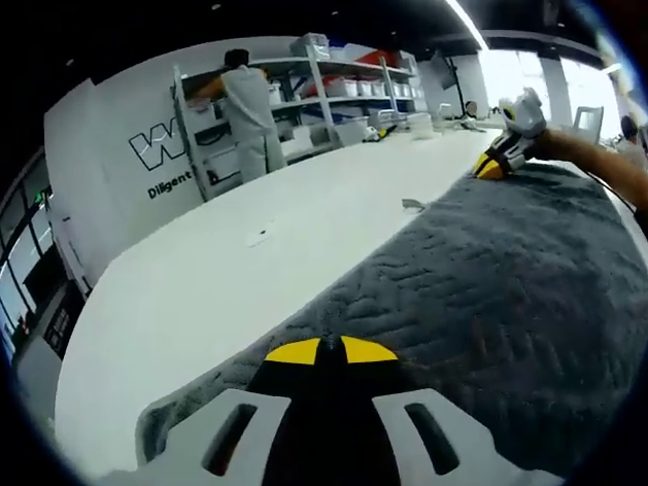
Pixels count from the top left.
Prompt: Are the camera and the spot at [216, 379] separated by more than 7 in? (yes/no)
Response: no

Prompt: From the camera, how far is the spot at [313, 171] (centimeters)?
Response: 65.3 cm

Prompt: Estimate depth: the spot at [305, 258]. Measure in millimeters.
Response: 221 mm

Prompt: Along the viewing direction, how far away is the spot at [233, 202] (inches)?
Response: 23.3 in

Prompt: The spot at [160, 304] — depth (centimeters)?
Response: 20.9 cm

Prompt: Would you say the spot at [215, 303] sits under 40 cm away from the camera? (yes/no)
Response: yes

